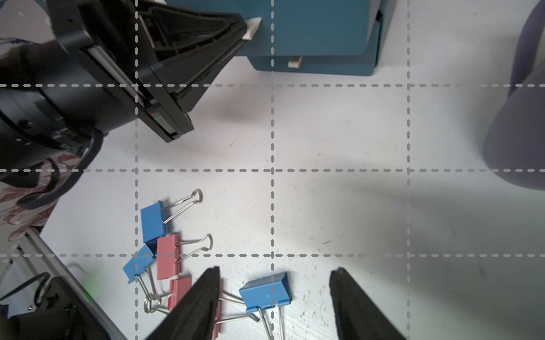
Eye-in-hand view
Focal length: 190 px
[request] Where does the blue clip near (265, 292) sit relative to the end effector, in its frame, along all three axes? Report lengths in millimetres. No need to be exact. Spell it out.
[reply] left nine millimetres, then down one hundred nine millimetres, then forward sixty-one millimetres
